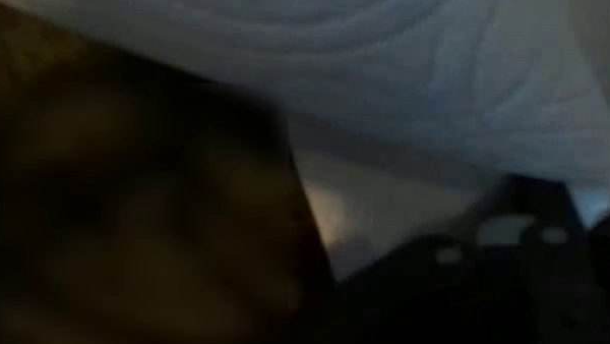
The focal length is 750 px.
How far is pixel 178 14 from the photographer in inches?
4.50

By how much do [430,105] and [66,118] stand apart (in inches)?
3.68

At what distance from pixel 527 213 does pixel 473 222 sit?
15 millimetres

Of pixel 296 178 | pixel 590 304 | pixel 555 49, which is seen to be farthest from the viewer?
pixel 296 178

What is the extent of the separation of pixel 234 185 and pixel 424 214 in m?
0.052

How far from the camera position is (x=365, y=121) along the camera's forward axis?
13.5 cm

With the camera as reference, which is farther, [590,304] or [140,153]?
[140,153]

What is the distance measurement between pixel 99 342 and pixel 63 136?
75 mm

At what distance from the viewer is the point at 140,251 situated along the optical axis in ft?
0.674

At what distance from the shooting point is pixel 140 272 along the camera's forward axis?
0.210 meters

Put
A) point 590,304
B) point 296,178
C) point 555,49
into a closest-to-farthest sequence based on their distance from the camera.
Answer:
point 590,304, point 555,49, point 296,178

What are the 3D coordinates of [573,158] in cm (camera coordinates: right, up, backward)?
(4.9, 0.2, -13.1)

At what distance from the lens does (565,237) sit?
123 millimetres

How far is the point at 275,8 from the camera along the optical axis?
112 millimetres

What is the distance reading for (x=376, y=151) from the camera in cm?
15.3

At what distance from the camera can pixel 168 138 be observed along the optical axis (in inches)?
7.08

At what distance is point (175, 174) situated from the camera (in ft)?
0.611

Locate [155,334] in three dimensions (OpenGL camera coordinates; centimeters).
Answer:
(-4.2, -4.6, -22.6)

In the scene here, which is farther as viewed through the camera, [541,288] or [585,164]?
[585,164]

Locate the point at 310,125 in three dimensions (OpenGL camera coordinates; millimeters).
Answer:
(1, 10, -154)

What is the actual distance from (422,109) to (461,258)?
2.7 cm

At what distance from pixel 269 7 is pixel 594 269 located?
69mm

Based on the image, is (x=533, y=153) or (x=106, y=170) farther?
(x=106, y=170)
